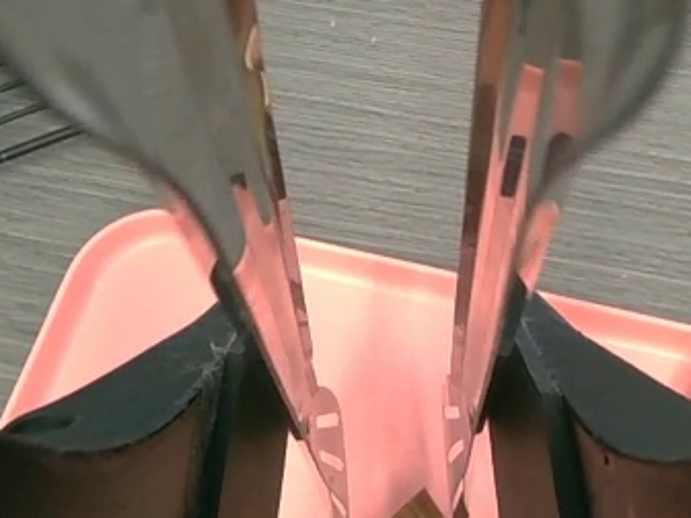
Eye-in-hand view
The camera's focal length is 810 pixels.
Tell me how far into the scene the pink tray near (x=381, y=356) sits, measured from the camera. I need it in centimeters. 30.0 cm.
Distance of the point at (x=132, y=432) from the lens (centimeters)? The depth is 7.4 cm.
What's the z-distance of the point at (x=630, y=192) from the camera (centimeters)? Roughly 32.0 cm.
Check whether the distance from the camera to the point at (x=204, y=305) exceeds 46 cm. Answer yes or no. No
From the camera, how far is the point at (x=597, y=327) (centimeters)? Close to 29.5 cm.
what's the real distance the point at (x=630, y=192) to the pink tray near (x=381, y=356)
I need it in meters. Best guess: 0.122 m.
